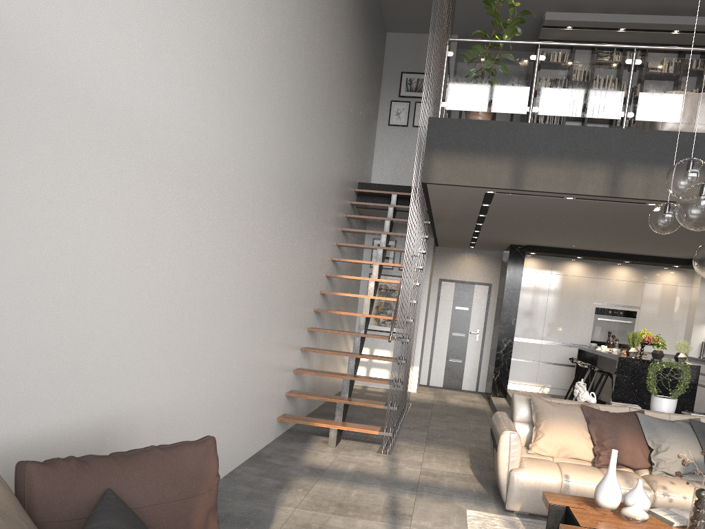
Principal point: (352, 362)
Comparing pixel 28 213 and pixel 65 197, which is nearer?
pixel 28 213

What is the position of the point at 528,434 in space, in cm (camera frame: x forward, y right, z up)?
(522, 152, -63)

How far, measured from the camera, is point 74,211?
8.28ft

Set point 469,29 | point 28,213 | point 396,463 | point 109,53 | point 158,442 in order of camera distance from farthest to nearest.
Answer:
point 469,29
point 396,463
point 158,442
point 109,53
point 28,213

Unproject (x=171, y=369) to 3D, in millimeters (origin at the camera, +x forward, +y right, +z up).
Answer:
(3607, -1082, -41)

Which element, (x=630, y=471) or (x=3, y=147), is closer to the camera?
(x=3, y=147)

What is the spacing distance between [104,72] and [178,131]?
0.73 meters

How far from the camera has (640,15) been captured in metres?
8.45

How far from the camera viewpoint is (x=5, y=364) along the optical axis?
7.32ft

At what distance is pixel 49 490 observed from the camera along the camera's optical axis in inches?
73.6

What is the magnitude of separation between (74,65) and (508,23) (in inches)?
190

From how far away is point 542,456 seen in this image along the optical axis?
4908 millimetres

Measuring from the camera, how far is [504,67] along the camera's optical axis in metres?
5.55

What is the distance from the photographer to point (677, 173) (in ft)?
10.7

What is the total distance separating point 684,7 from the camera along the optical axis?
832cm

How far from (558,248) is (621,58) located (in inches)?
173

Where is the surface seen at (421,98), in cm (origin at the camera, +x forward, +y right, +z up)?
(1003, 114, 440)

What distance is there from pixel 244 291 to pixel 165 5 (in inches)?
81.9

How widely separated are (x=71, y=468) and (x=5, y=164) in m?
1.09

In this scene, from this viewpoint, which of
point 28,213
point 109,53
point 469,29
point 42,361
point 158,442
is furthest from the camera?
point 469,29

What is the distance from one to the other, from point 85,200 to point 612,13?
8.94m

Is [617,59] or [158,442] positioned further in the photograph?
[617,59]

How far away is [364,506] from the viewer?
4398 mm
